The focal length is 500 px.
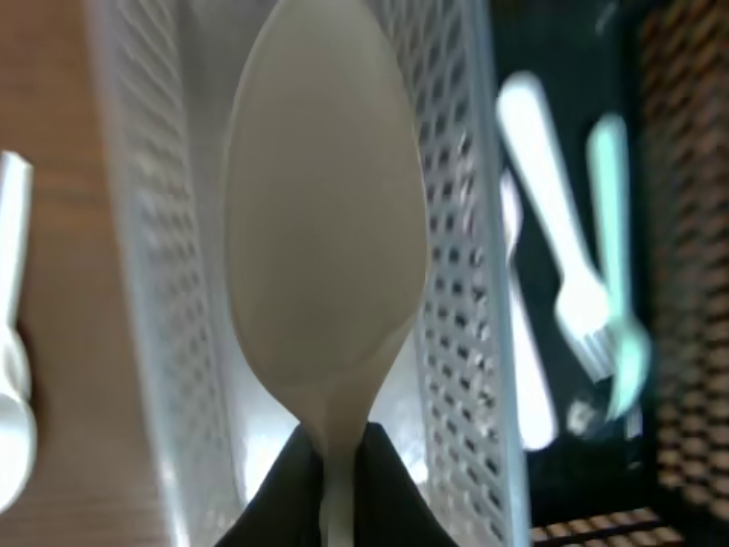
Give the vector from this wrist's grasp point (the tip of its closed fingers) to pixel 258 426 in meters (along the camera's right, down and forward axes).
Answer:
(-0.047, 0.044, 0.155)

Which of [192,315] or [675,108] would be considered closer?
[192,315]

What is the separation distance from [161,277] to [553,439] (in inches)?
8.74

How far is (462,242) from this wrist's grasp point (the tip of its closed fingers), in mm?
120

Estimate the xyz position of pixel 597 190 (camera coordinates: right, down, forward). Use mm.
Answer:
(120, -43, 263)

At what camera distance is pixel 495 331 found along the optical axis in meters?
0.180

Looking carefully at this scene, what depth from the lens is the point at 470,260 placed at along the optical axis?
192 mm

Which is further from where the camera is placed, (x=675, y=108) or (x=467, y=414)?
(x=675, y=108)

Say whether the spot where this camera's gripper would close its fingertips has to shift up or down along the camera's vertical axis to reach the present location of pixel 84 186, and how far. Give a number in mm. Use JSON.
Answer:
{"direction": "up", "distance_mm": 76}

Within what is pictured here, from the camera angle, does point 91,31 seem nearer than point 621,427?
Yes

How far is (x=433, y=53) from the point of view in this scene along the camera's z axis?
19.9 centimetres

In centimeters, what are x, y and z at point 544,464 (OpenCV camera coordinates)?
(9.8, 10.4, 27.5)

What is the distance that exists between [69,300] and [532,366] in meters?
0.240

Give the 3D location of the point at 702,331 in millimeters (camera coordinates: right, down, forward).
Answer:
(159, 28, 241)

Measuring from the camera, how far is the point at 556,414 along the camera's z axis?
27.3 cm

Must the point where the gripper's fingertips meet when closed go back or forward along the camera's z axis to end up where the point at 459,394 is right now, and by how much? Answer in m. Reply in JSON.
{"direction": "forward", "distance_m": 0.123}

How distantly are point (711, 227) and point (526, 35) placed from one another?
12.6cm

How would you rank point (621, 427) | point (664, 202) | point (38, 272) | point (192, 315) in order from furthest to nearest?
point (621, 427) → point (664, 202) → point (38, 272) → point (192, 315)

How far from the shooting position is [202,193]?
9.38 inches

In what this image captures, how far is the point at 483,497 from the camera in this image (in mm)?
207

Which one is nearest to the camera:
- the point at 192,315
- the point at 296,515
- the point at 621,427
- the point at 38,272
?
the point at 296,515

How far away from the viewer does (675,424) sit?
261mm

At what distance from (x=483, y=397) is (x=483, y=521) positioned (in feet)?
0.197

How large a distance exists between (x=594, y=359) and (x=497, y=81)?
0.154 meters

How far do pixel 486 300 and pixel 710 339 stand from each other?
129 mm

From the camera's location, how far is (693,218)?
238 mm

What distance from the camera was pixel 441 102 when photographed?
197 millimetres
